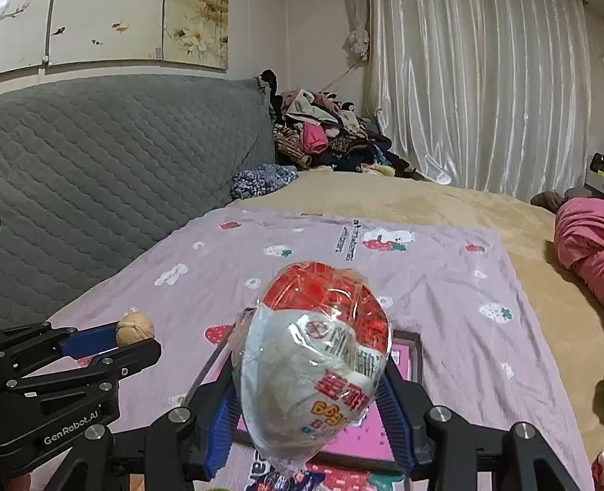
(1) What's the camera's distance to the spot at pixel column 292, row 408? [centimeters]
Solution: It's about 7.8 cm away.
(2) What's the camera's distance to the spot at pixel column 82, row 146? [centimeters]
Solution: It's about 62.6 cm away.
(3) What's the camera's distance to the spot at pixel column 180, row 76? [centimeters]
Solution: It's about 110.4 cm away.
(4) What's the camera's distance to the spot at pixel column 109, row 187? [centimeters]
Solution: It's about 72.6 cm away.
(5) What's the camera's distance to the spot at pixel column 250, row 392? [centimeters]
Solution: It's about 8.2 cm away.
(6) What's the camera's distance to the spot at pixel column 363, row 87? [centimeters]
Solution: It's about 233.5 cm away.
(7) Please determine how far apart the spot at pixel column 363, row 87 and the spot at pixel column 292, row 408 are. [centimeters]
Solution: My estimate is 274.0 cm.
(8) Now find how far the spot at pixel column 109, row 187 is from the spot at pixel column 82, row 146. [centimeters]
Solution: Roughly 15.2 cm.
